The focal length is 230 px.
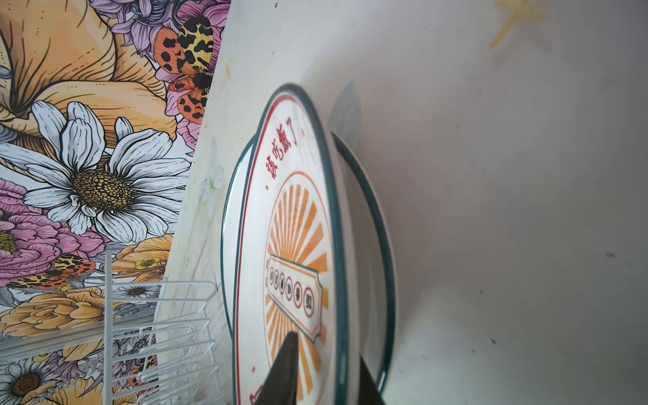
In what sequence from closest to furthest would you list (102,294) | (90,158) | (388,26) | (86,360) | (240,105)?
1. (388,26)
2. (240,105)
3. (90,158)
4. (102,294)
5. (86,360)

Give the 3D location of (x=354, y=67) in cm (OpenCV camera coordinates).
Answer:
(2.3, -8.4, 13.8)

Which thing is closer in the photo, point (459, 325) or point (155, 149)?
point (459, 325)

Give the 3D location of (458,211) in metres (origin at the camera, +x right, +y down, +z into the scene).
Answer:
(0.059, -0.001, 0.095)

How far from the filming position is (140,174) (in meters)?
0.440

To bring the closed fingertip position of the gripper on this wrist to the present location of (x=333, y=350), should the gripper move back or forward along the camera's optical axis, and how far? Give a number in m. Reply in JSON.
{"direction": "back", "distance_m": 0.026}

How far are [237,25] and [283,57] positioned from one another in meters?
0.133

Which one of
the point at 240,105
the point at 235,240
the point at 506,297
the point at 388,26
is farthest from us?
the point at 240,105

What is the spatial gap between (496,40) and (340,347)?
4.62 inches

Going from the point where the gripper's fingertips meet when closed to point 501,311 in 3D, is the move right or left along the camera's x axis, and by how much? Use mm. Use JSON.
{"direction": "right", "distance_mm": 70}

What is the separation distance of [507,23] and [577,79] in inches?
1.24

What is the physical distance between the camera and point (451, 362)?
97mm

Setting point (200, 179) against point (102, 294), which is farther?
point (102, 294)

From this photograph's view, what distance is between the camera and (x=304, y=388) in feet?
0.319

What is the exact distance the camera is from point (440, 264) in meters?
0.100

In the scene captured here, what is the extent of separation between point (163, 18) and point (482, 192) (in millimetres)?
408

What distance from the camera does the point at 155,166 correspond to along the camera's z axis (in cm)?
44.0

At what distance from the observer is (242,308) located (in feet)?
0.651

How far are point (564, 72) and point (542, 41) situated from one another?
0.042 feet

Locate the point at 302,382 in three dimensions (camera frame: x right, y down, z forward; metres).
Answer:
(-0.007, 0.068, 0.098)

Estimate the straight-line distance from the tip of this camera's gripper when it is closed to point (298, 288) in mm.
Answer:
29

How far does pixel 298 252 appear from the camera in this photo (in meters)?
0.121

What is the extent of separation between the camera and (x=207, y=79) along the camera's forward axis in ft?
1.212

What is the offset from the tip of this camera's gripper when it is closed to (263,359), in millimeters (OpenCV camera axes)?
(-37, 45, 65)

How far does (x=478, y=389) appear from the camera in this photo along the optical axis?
0.089 m

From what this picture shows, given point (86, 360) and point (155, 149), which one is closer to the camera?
point (155, 149)

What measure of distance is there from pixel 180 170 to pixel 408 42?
0.488 meters
